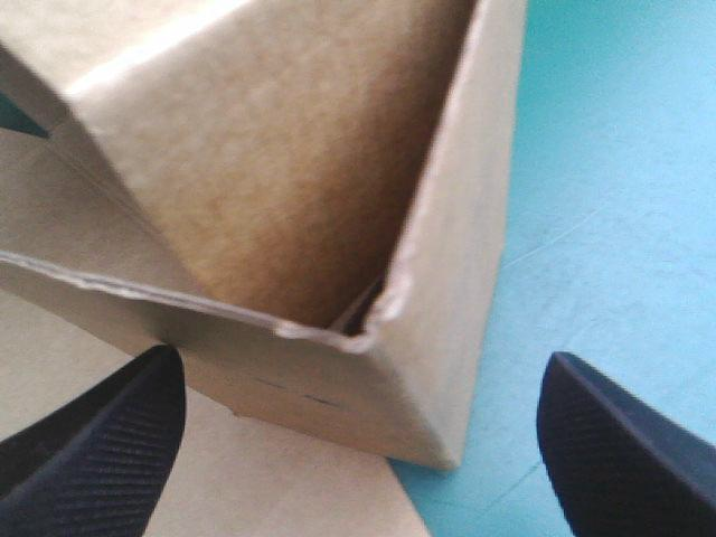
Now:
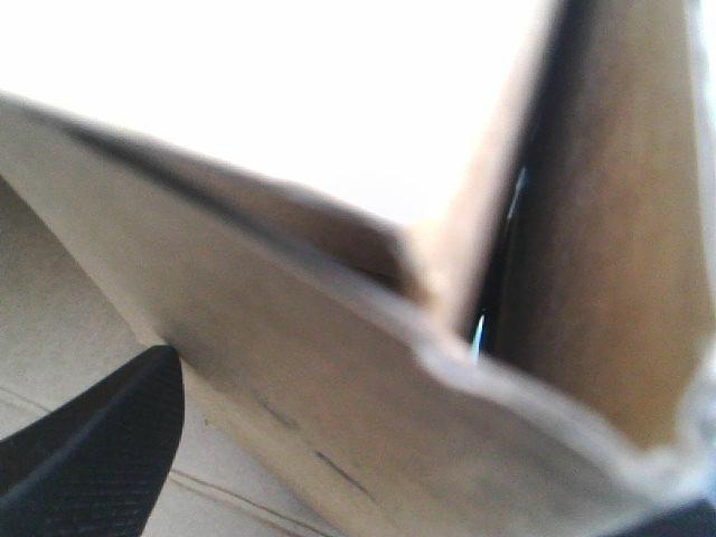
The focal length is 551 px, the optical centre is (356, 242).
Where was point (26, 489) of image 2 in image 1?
on the gripper
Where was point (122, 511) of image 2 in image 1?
on the gripper
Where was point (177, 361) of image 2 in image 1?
on the gripper
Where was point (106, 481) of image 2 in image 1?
on the gripper
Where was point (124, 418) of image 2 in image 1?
on the gripper
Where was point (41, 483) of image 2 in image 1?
on the gripper
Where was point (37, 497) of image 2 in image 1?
on the gripper
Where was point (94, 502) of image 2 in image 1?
on the gripper
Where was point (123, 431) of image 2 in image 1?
on the gripper
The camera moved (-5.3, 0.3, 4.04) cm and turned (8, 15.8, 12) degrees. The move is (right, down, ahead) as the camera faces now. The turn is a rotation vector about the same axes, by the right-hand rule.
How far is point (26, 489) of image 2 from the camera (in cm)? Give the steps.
Match in image 1: it moves with the camera, so can't triangulate
Estimated depth ≈ 6.8 cm
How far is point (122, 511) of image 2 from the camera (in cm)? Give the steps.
Match in image 1: it moves with the camera, so can't triangulate
Estimated depth ≈ 9.5 cm
